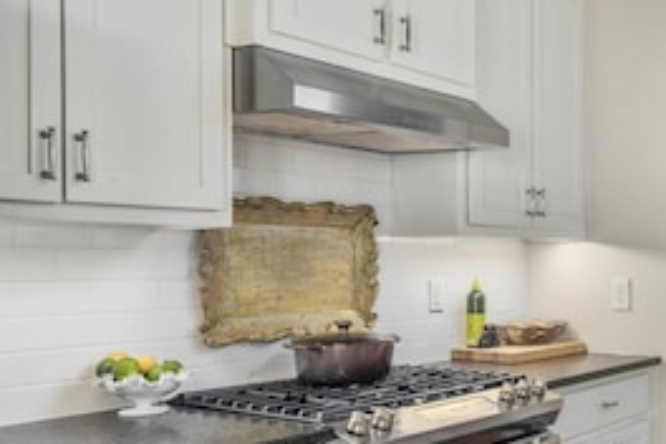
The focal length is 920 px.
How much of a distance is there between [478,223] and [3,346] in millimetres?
1623

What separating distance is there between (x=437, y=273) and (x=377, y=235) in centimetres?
39

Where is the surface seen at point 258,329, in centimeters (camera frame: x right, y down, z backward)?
(-21, 31, -270)

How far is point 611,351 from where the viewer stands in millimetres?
3679

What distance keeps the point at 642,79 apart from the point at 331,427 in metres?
2.28

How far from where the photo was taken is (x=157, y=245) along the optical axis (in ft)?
8.14

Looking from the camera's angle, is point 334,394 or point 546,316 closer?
point 334,394

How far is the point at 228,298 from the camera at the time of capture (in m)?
2.62

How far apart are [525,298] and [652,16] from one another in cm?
127

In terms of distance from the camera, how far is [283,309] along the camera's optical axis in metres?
2.79

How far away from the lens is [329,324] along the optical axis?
291 centimetres

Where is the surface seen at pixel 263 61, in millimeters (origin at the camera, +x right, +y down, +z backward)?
(-163, -386, -2288)

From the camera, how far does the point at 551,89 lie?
3566 mm

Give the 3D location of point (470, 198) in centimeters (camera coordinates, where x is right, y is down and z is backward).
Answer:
(47, -8, -312)

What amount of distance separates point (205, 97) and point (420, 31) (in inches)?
34.0

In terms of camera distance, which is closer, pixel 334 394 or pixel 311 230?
pixel 334 394

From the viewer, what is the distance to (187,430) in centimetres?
206

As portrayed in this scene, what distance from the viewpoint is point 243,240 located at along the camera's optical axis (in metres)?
2.69

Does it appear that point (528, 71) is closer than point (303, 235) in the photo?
No

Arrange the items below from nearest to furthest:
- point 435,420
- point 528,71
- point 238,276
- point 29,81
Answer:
point 29,81 → point 435,420 → point 238,276 → point 528,71

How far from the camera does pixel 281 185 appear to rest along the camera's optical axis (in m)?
2.87

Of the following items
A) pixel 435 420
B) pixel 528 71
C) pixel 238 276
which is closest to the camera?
pixel 435 420

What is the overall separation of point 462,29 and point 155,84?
1.23 metres
